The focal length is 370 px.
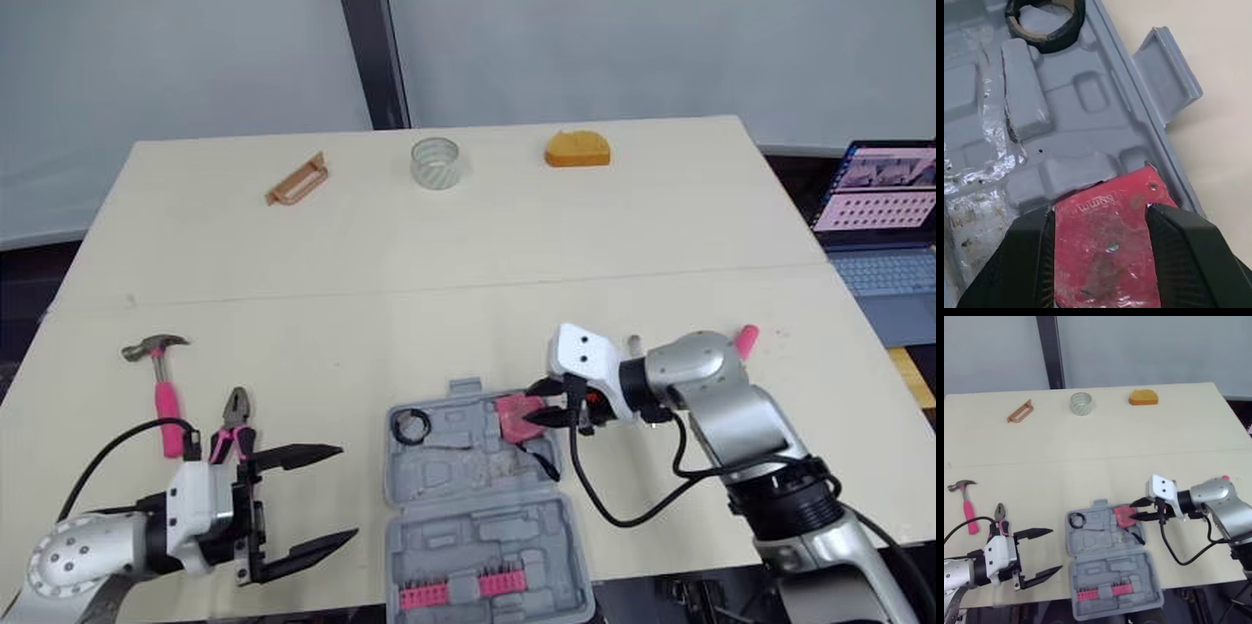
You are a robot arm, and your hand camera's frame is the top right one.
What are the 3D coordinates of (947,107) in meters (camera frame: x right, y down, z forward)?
(-0.077, -0.024, 0.187)

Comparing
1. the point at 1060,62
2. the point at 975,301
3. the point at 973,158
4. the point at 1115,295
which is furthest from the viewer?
the point at 1060,62

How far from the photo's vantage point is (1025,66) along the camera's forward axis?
0.187 meters

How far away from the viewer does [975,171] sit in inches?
6.76

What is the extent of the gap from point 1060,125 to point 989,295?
4.86 inches

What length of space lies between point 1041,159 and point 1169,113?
0.198 feet

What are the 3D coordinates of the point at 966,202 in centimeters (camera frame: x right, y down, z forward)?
(-6.0, 2.2, 16.4)

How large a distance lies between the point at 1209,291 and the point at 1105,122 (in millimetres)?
123

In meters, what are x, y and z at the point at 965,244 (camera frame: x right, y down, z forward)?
(-0.057, 0.039, 0.155)

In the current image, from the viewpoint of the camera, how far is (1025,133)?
0.576ft

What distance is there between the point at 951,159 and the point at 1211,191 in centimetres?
12.3

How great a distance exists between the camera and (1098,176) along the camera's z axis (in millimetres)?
162

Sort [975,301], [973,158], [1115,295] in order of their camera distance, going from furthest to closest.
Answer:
[973,158]
[1115,295]
[975,301]

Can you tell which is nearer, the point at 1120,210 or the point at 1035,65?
the point at 1120,210

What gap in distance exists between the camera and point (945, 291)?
5.57 inches

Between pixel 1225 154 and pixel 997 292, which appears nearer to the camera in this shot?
pixel 997 292

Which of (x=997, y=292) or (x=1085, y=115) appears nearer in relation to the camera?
(x=997, y=292)

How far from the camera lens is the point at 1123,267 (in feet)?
0.460

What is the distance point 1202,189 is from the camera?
0.175 meters

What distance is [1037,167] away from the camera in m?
0.167

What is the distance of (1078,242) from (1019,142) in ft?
0.193

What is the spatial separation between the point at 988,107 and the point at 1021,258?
0.132 metres

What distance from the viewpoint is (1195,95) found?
15.7cm
